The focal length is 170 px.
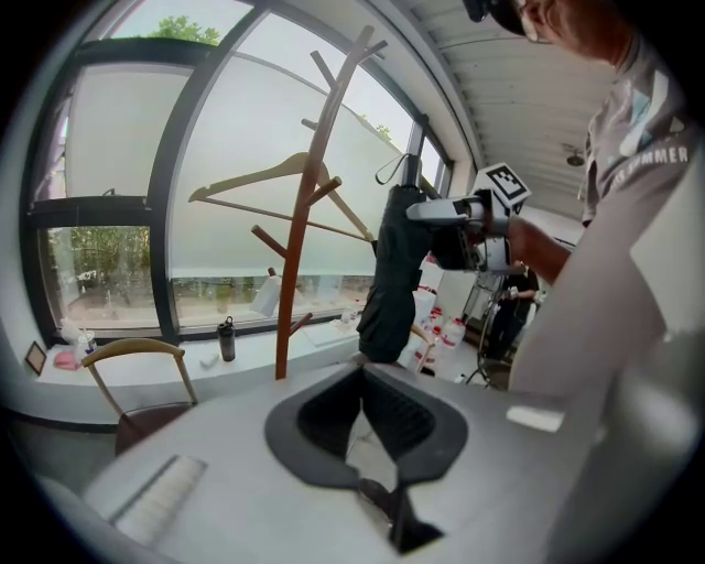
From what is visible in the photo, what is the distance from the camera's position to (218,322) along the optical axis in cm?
84.6

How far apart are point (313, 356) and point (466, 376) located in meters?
1.743

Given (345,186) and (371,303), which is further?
(345,186)

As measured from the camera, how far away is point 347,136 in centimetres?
93.4

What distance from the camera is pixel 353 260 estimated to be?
1.405 m

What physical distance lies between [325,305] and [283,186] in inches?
41.77

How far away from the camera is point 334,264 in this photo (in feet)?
4.250

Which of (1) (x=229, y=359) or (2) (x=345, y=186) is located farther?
(2) (x=345, y=186)

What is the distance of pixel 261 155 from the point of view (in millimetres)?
690

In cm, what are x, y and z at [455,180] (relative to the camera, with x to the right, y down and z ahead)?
(135.8, -141.6, 187.6)

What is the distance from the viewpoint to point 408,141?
133.5cm

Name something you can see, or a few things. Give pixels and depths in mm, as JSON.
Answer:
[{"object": "umbrella", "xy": [392, 281], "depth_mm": 209}, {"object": "wooden coat stand", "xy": [290, 274], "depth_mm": 349}]

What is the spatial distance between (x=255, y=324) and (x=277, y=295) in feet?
2.634

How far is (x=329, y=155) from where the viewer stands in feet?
3.047

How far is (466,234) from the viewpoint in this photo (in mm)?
226

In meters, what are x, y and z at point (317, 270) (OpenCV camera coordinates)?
(-0.291, -0.091, 1.215)

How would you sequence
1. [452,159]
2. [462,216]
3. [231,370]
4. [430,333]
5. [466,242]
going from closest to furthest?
[462,216] < [466,242] < [231,370] < [430,333] < [452,159]

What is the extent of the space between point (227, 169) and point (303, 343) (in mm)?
1093
